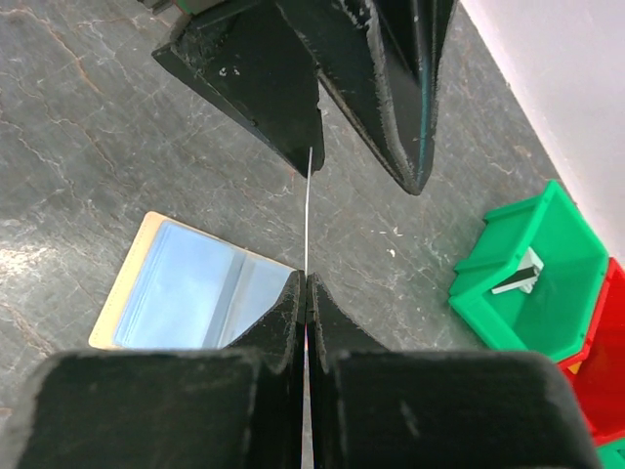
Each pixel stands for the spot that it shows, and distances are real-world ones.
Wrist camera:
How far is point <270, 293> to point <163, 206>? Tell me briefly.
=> Between point <270, 293> and point <163, 206>, the distance is 4.4 in.
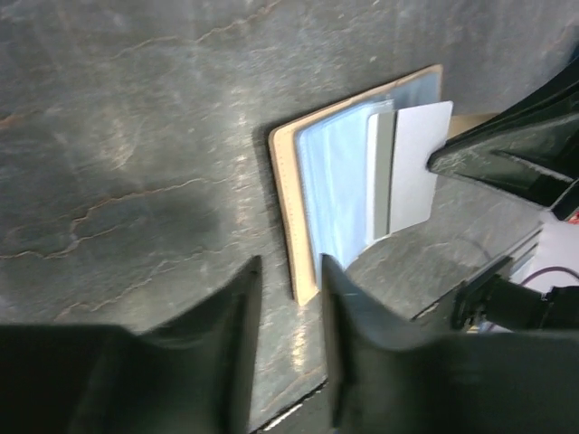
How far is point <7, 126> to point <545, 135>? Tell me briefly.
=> Between point <7, 126> and point <545, 135>, the distance is 9.7 in.
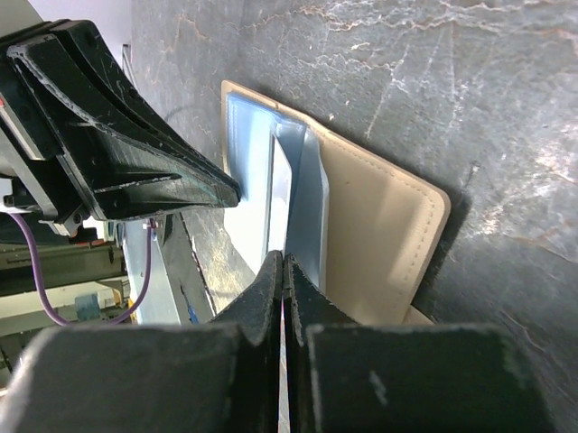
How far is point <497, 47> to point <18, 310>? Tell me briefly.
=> Between point <497, 47> and point <18, 310>, the distance is 207.2 in.
